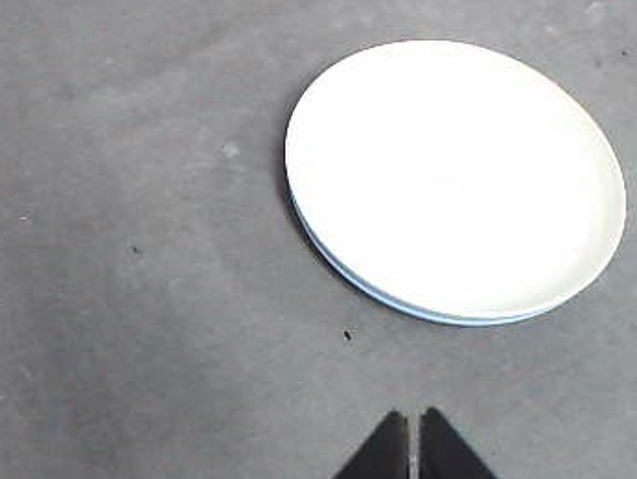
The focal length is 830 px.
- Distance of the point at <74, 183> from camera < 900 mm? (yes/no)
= yes
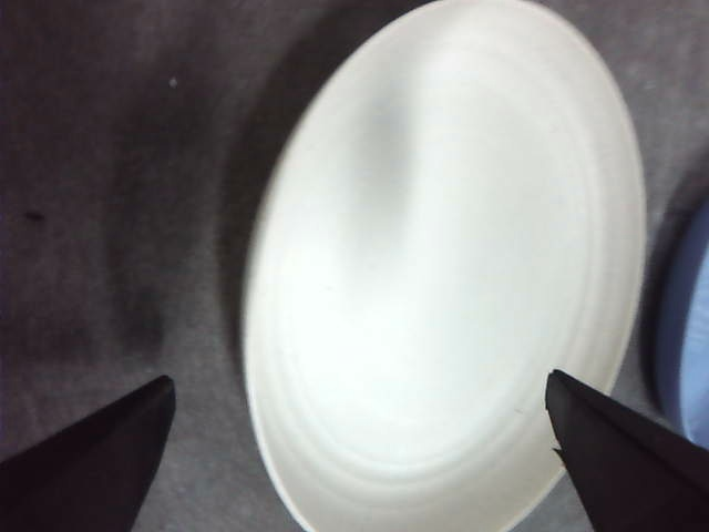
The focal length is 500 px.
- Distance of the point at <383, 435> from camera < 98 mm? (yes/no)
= no
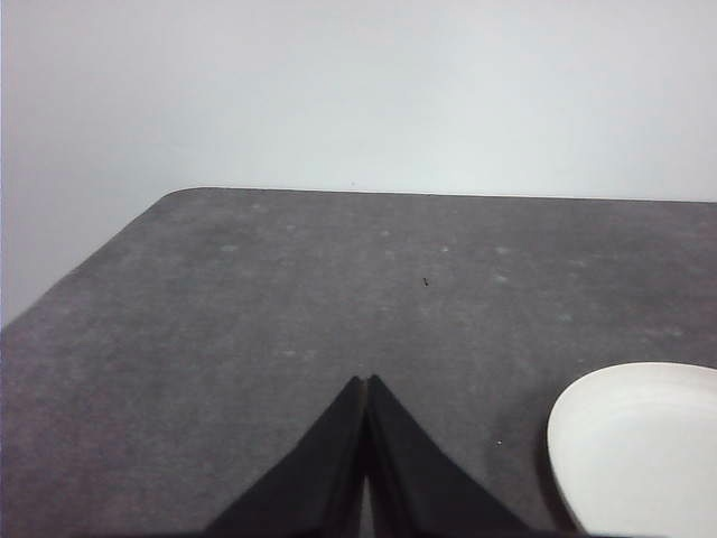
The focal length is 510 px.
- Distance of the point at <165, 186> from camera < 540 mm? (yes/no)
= no
